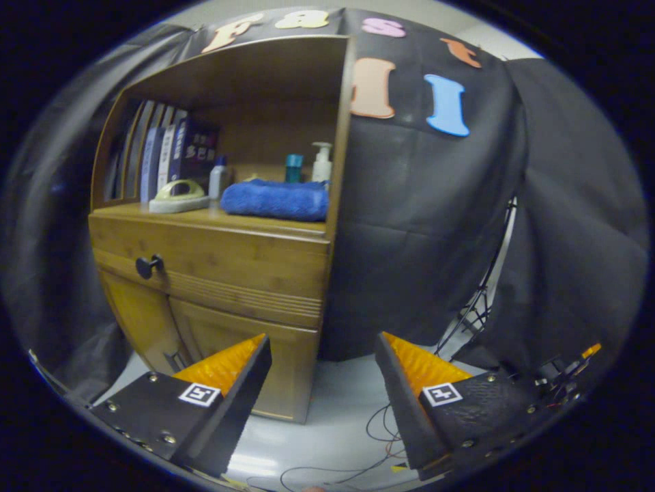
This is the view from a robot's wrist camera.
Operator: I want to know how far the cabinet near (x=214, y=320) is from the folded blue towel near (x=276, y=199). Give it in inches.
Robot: 9.8 in.
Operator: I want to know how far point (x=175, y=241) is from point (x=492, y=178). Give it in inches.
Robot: 37.2 in.
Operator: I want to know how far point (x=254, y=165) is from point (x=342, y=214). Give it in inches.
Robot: 12.6 in.
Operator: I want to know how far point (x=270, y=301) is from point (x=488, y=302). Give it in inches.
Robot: 44.2 in.
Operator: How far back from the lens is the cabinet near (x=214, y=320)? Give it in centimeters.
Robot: 32.4 cm.
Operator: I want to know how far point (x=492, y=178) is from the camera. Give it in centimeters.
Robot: 62.0 cm.
